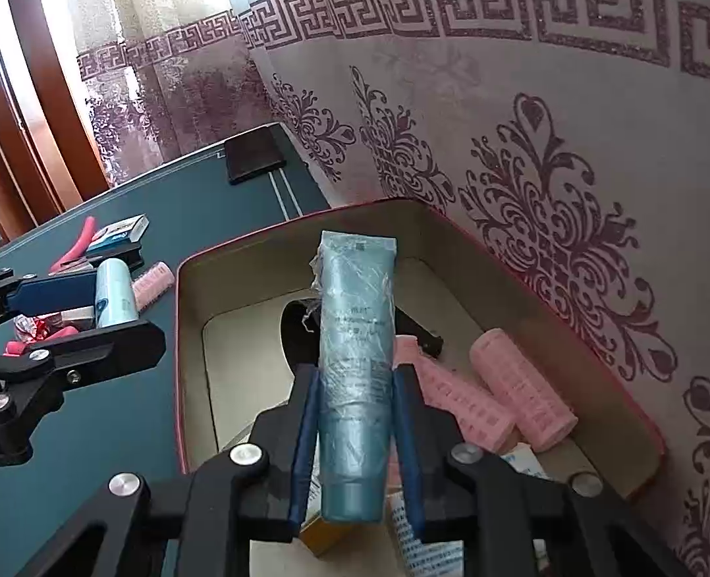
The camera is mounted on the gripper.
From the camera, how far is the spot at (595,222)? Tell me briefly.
It's 124 mm away.
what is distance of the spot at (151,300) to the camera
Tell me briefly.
Approximately 340 mm.
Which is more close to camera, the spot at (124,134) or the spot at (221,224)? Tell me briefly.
The nearer one is the spot at (221,224).
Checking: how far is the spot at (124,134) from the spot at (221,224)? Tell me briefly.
Around 372 mm, point to point.
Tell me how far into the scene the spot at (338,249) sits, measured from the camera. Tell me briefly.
Somewhere near 147 mm.
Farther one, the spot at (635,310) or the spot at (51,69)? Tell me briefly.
The spot at (51,69) is further away.
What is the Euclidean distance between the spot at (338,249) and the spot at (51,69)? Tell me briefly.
That's roughly 2760 mm.
